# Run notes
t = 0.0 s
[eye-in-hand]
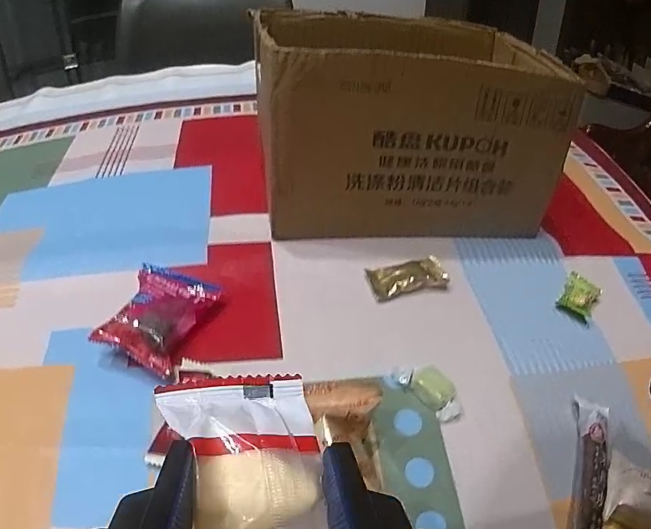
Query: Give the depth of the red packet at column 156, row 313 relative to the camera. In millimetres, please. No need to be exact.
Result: 275 mm
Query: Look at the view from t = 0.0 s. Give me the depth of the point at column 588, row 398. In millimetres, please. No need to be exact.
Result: 278 mm
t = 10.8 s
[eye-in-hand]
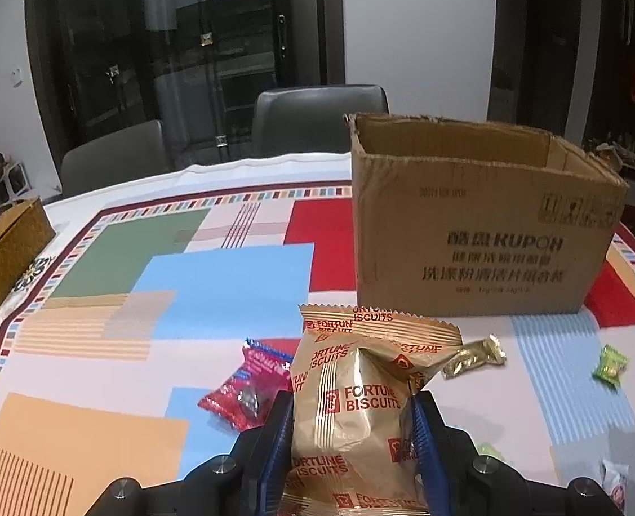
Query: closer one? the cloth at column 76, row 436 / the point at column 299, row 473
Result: the point at column 299, row 473
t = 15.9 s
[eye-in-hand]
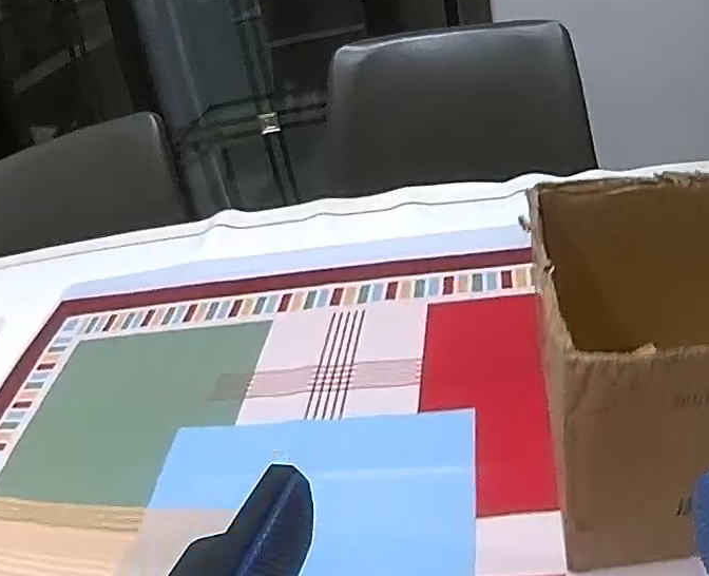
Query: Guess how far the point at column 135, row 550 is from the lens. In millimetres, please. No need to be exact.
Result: 389 mm
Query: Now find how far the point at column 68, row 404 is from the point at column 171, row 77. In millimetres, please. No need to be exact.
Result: 1288 mm
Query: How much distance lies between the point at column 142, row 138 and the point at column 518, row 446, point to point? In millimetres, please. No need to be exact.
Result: 708 mm
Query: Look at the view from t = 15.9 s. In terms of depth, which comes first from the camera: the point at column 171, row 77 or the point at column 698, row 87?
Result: the point at column 698, row 87
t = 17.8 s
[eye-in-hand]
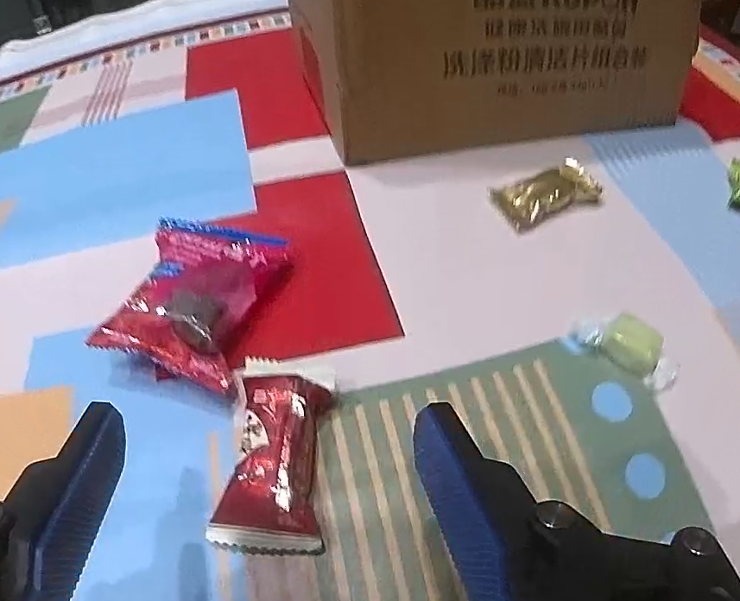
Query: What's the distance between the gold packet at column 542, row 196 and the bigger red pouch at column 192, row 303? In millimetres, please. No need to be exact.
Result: 171 mm
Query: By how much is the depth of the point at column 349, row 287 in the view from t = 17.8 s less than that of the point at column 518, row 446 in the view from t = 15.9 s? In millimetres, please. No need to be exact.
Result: 164 mm
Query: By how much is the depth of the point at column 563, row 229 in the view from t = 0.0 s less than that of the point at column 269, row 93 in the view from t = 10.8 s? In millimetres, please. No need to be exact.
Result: 502 mm
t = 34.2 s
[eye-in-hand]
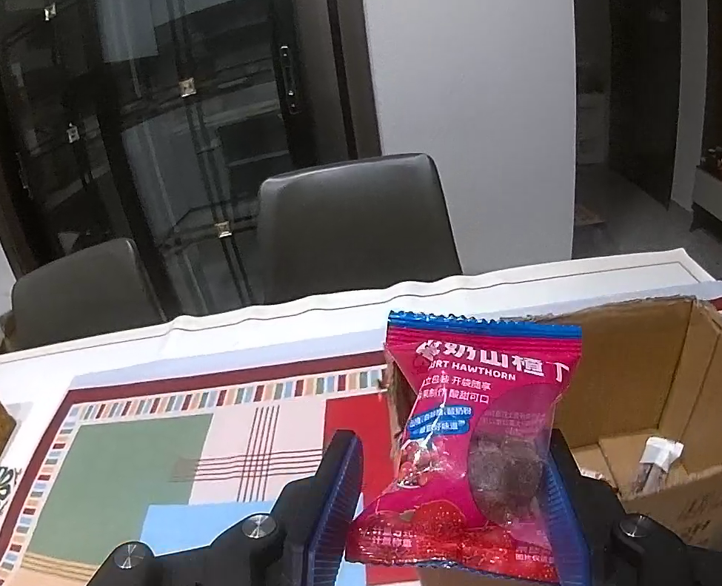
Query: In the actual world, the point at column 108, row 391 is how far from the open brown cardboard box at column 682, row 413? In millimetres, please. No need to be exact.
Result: 692 mm
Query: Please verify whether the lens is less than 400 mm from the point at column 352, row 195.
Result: no
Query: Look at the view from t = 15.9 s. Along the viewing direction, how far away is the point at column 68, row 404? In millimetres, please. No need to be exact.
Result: 541 mm
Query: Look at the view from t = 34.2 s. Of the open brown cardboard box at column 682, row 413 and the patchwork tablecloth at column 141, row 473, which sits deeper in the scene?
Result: the patchwork tablecloth
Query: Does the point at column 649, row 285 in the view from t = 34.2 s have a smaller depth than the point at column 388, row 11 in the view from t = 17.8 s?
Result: no
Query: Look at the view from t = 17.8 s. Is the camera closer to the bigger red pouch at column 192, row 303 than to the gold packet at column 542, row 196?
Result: yes
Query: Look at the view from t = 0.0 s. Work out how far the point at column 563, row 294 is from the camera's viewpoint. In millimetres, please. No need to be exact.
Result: 350 mm
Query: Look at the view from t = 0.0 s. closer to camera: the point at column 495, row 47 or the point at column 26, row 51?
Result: the point at column 495, row 47
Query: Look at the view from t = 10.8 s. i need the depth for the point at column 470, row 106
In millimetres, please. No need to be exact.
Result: 1270 mm
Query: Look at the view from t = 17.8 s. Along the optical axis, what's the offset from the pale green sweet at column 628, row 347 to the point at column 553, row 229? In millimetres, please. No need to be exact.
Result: 56 mm
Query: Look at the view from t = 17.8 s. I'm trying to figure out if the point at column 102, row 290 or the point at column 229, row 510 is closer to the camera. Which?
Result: the point at column 229, row 510
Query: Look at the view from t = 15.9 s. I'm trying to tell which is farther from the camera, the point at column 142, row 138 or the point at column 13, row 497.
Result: the point at column 142, row 138
